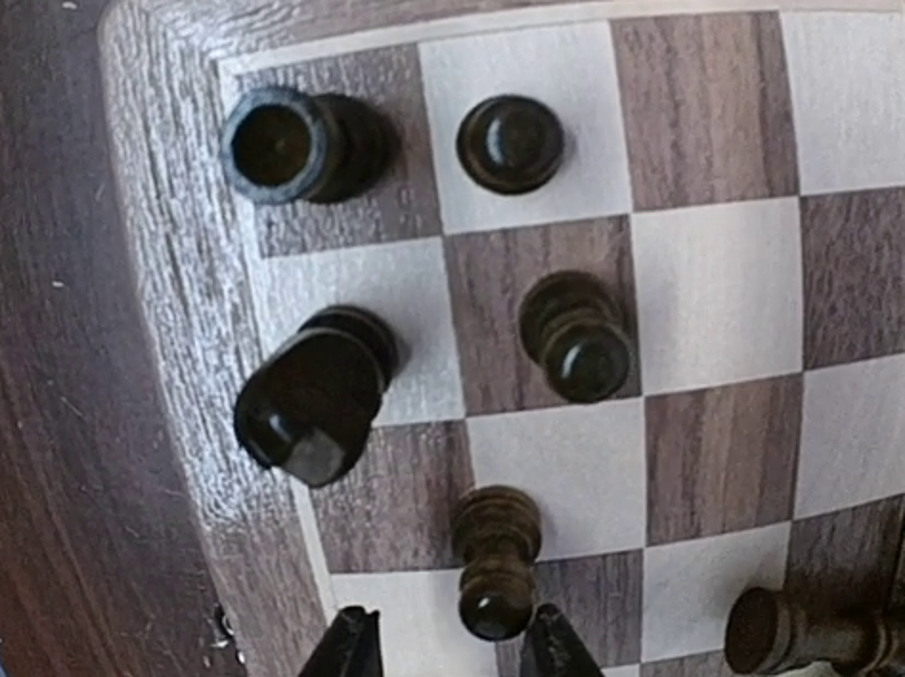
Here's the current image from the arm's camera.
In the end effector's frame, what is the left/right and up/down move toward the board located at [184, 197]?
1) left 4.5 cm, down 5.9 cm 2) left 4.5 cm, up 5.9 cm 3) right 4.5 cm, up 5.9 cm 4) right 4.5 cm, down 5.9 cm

2

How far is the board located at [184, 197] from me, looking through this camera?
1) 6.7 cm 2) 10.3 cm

2

